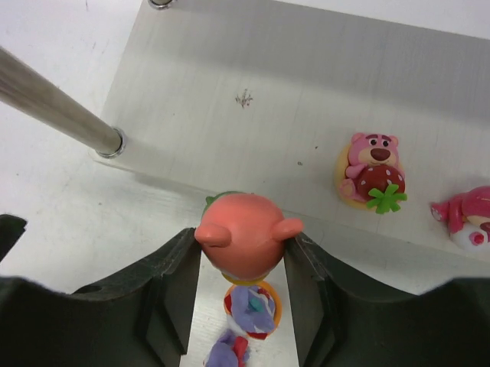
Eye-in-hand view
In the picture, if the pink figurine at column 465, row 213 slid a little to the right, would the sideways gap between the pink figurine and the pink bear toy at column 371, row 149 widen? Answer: yes
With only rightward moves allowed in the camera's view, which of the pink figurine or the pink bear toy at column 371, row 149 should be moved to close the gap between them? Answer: the pink bear toy
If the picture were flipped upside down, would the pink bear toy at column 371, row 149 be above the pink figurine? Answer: no
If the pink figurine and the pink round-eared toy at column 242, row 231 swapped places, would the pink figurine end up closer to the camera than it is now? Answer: yes
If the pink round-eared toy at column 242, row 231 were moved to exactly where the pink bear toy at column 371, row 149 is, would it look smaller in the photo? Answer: yes
